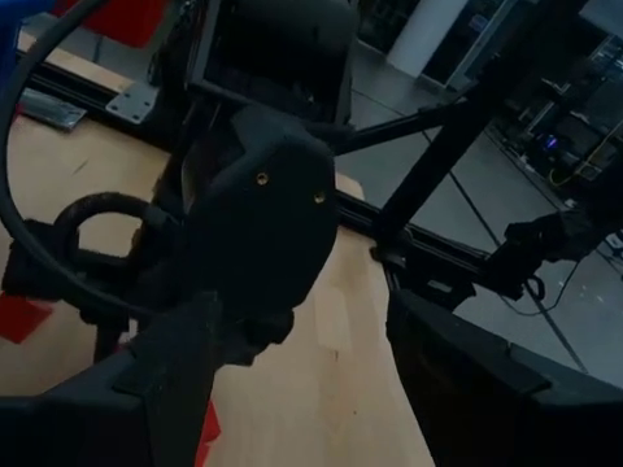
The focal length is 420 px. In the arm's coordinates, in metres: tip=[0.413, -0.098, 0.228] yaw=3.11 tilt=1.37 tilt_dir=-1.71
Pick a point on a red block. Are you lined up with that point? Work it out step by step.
Red block: pixel (18, 315)
Going straight down, the gripper lands: below the picture
Gap right in the picture ≈ -0.111 m
Gap up in the picture ≈ 0.143 m
Picture right, in the arm's axes = (cos(yaw), sin(yaw)) = (cos(3.11), sin(3.11)) = (-1.000, 0.032)
Picture up, in the arm's axes = (-sin(yaw), cos(yaw)) = (-0.032, -1.000)
Move = gap right · picture right + gap up · picture up = -0.111 · (-1.000, 0.032) + 0.143 · (-0.032, -1.000) = (0.106, -0.147) m
Goal = tip + move = (0.413, -0.098) + (0.106, -0.147) = (0.519, -0.245) m
Distance to move = √(0.106² + (-0.147)²) = 0.181 m
Lined up (within 0.02 m)? 0.181 ≥ 0.02, so no
